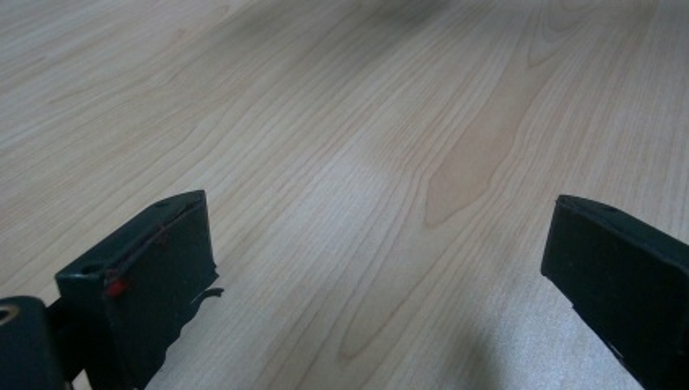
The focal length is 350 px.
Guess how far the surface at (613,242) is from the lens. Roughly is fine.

7 centimeters

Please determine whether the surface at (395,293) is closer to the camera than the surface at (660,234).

no

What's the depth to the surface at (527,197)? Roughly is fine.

15 centimeters

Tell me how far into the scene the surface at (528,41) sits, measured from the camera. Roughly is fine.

22 centimeters

